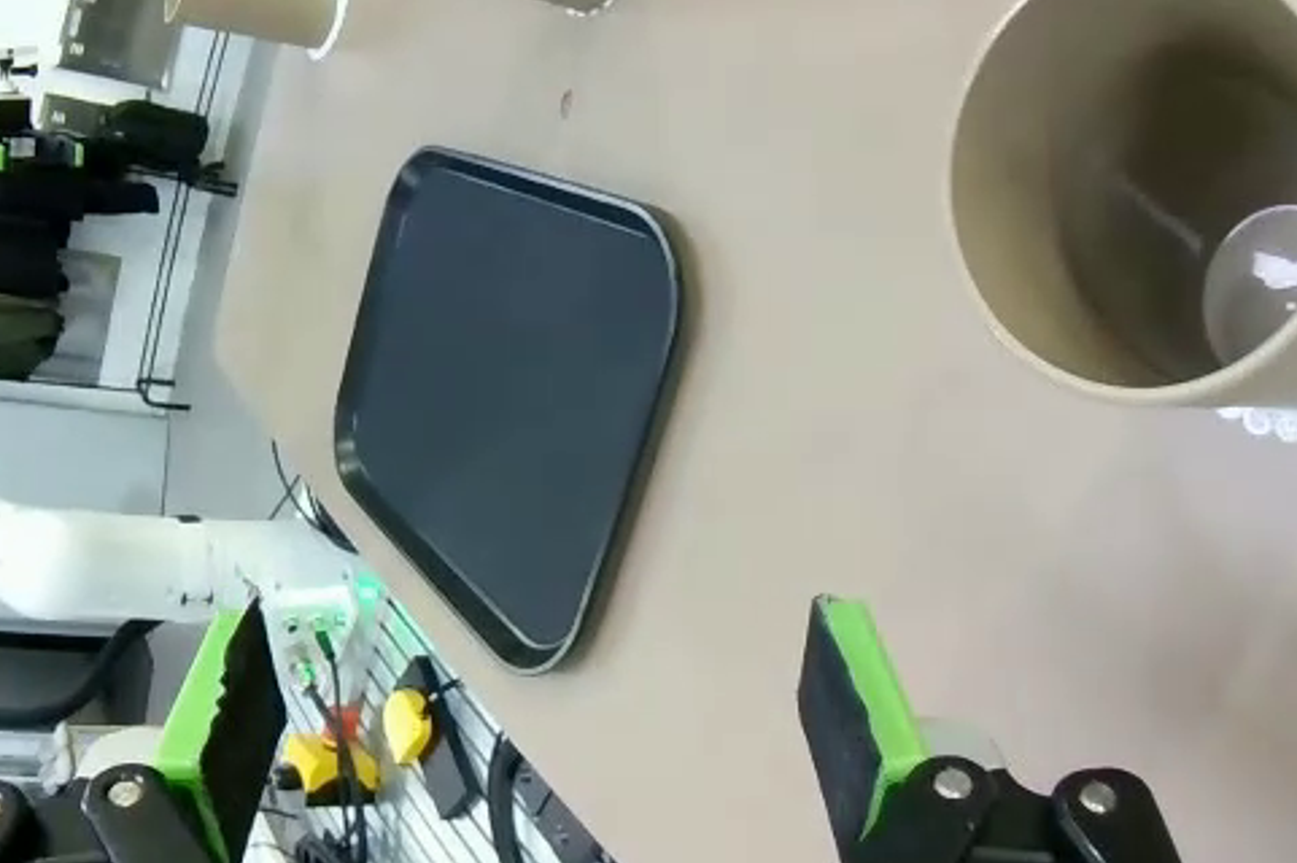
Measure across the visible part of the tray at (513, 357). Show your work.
Actual size ≈ 26.4 cm
Edges: (447, 601), (558, 181)
Size in pixels = √((558 - 447)² + (601 - 181)²) = 434 px
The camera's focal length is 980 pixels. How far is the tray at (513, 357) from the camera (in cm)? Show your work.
Depth = focal length × actual size / size in pixels = 980 × 26.4 / 434 = 59.6 cm
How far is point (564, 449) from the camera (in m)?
0.53
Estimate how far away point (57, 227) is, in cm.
360.4
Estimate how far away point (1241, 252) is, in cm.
24.8
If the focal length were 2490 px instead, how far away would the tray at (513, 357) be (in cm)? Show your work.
Depth = focal length × actual size / size in pixels = 2490 × 26.4 / 434 = 151.5 cm
